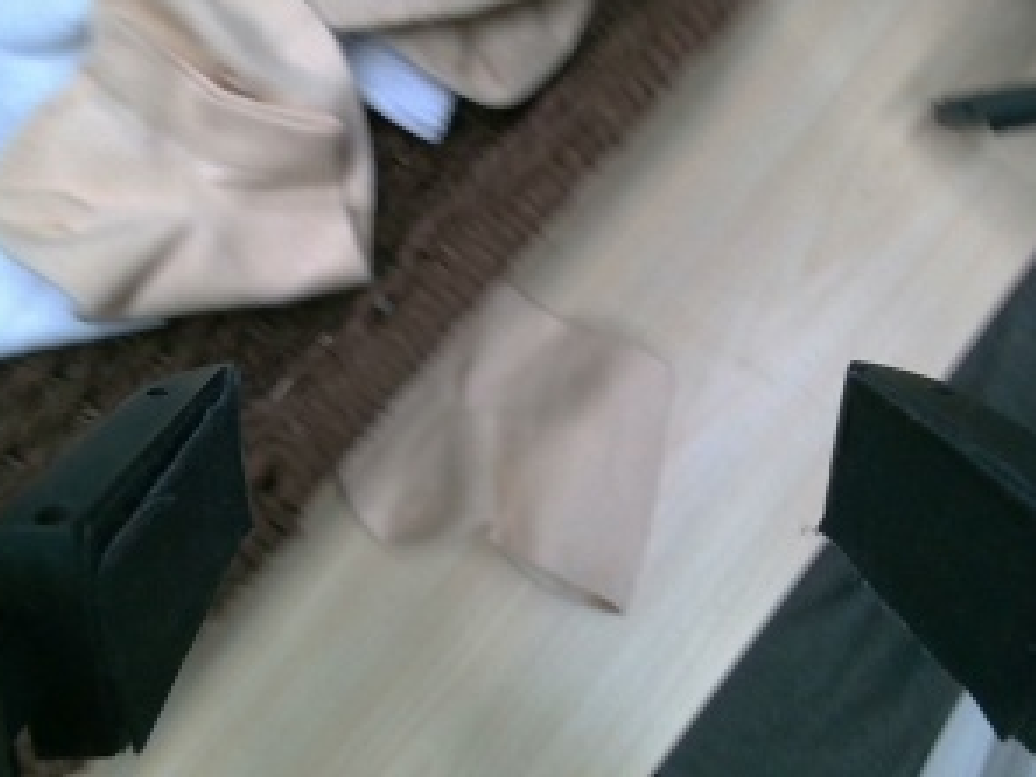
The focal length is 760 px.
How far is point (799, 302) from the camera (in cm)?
27.9
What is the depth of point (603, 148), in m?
0.148
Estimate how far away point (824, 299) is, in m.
0.281
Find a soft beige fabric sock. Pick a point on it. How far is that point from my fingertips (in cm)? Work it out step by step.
Where the fingertips would meet: pixel (530, 407), depth ≈ 11.4 cm
Soft beige fabric sock: pixel (180, 197), depth ≈ 20.9 cm
Ahead = object depth − fingertip depth = 20.9 − 11.4 = 9.5 cm
Right of the fingertips ≈ -8.9 cm
Down from the fingertips ≈ -5.2 cm
Total distance = √(ahead² + right² + down²) = √(9.5² + (-8.9)² + (-5.2)²) = 14.0 cm
